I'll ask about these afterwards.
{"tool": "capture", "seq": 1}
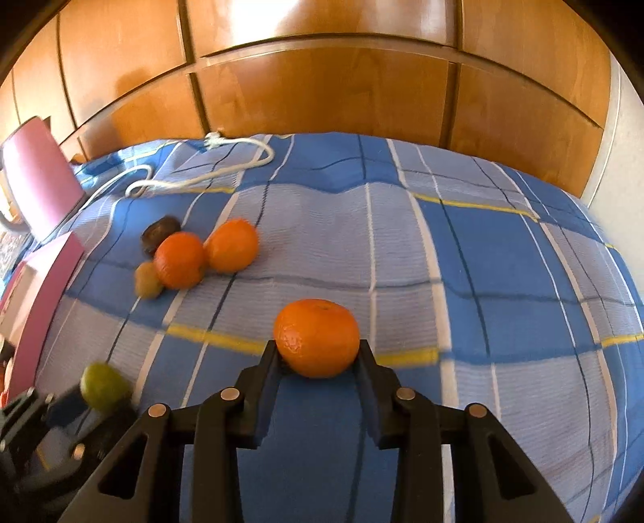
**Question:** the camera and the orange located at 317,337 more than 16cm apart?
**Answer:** No.

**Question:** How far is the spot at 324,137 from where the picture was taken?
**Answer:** 29.3cm.

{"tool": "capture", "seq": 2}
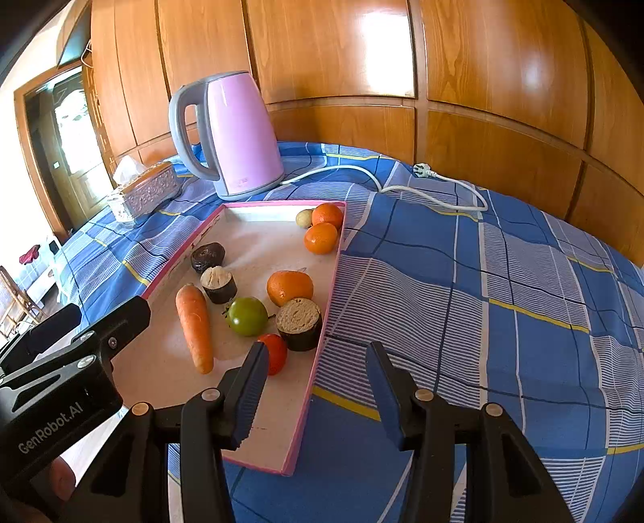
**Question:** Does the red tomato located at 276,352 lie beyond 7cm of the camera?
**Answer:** Yes.

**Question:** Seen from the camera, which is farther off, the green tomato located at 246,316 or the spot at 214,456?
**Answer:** The green tomato located at 246,316.

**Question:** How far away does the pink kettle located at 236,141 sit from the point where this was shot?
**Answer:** 35.8cm.

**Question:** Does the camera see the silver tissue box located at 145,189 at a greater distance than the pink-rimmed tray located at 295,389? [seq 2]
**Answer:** Yes.

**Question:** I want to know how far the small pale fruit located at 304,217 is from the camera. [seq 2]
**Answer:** 31.0cm.

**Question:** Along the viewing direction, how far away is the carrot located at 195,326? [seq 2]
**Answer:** 18.8cm.

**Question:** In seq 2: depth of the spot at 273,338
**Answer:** 17.7cm.

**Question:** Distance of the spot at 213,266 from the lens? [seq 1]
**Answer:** 15.4cm.

